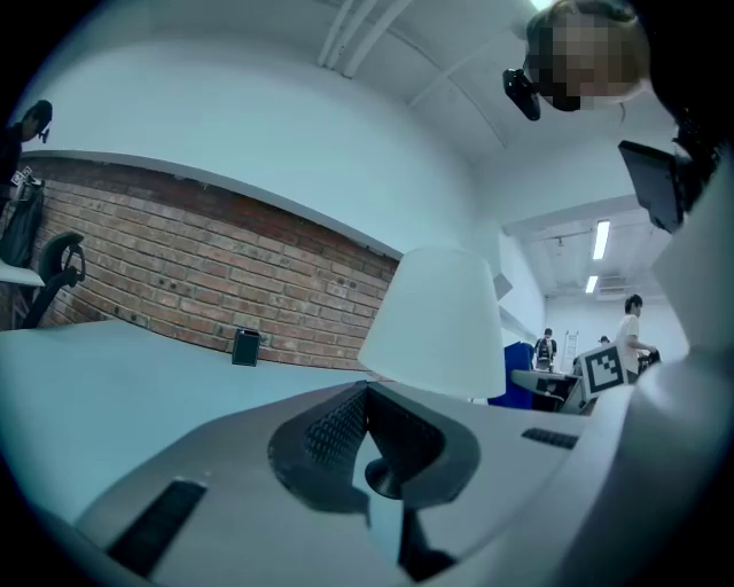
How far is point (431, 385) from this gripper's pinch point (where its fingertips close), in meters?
0.077

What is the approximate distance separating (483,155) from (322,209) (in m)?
2.271

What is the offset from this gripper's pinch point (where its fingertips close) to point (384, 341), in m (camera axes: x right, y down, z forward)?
(0.014, -0.001, 0.086)

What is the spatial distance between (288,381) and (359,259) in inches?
26.97

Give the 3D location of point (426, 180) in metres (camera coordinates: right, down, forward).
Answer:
(0.450, -0.864, 1.117)

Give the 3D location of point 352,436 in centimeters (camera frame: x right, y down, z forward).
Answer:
(-0.8, 8.1, 8.3)

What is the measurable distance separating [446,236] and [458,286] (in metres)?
1.191

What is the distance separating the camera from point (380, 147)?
35.82 inches

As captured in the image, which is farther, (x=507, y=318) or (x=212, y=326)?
(x=507, y=318)

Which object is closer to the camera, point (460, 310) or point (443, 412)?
point (443, 412)

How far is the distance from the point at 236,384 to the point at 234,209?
0.723m

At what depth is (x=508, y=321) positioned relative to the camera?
6.748ft

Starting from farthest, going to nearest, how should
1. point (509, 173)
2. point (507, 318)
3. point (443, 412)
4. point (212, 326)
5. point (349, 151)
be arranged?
point (507, 318) > point (509, 173) > point (349, 151) > point (212, 326) > point (443, 412)

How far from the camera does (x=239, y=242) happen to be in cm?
64.1

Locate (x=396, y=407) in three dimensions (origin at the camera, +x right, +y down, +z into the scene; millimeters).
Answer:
(16, 57, 79)

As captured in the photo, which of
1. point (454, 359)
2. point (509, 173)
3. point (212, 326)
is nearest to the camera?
point (454, 359)

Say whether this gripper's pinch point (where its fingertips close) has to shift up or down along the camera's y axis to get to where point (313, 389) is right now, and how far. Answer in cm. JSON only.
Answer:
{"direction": "down", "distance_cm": 27.2}

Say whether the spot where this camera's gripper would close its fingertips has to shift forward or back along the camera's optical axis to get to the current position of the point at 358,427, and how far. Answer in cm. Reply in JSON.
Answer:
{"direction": "back", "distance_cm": 2.0}

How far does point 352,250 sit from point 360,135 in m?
0.742

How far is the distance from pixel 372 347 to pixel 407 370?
0.056m

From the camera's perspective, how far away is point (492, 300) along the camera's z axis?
0.634 ft

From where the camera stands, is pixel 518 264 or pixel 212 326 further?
pixel 518 264

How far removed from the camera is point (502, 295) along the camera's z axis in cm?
145.2

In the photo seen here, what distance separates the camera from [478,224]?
1.467 meters

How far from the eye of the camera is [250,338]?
556 mm

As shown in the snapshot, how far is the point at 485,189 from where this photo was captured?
1.544 m

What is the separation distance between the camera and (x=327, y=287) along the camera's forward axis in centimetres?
84.4
